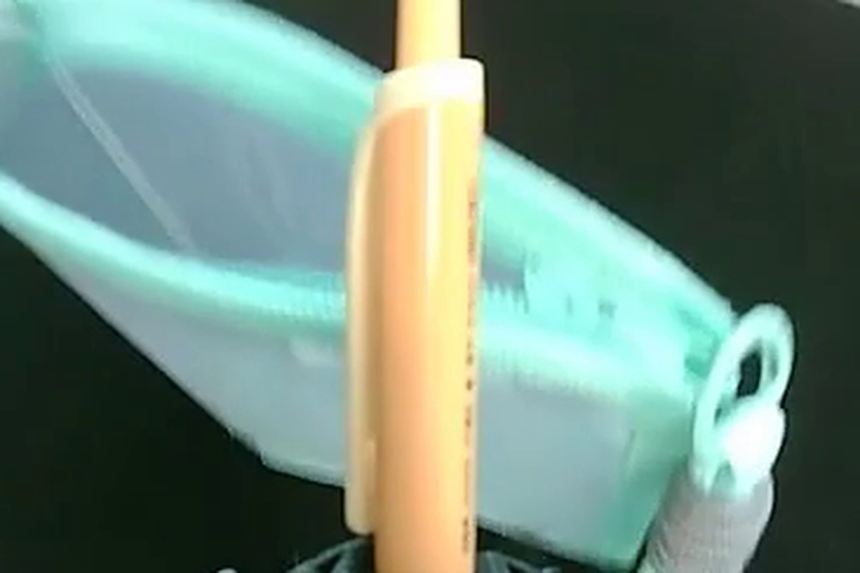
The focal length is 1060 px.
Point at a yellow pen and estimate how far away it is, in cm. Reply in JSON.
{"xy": [414, 311], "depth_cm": 12.5}
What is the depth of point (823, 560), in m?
0.350
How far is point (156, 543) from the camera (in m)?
0.361
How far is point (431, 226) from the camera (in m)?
0.124
